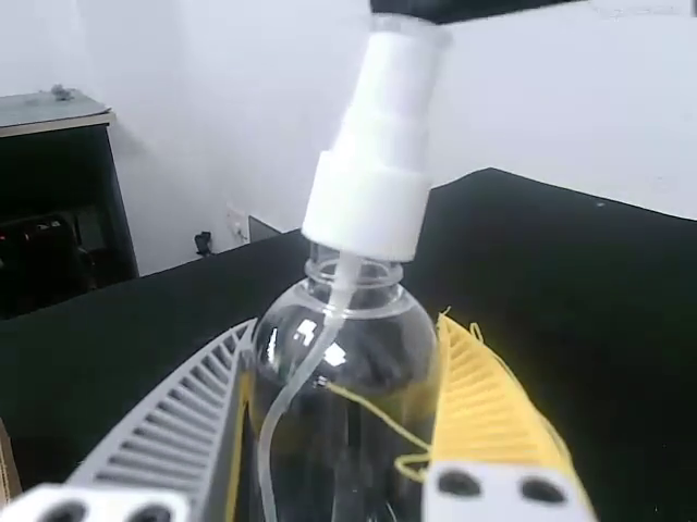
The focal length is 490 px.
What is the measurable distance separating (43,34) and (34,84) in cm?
14.0

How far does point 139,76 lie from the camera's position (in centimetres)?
146.2

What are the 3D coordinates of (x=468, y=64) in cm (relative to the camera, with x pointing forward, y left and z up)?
(72.2, -17.6, 29.1)

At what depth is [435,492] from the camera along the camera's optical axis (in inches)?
2.90

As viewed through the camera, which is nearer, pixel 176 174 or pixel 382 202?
pixel 382 202

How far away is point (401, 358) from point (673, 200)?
61.5cm

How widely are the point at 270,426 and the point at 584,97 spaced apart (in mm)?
647

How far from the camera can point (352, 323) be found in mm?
102

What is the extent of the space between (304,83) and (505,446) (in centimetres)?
102.5

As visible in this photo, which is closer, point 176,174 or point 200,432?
point 200,432

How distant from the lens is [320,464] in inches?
4.05

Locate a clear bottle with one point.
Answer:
(332,376)

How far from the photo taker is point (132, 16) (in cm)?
139.6

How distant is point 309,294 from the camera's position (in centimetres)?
10.9

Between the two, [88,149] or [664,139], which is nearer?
[664,139]

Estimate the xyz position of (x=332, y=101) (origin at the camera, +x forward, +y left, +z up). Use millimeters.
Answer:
(971, 31, 319)

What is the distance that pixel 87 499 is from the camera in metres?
0.071

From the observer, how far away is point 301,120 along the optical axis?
3.496 ft
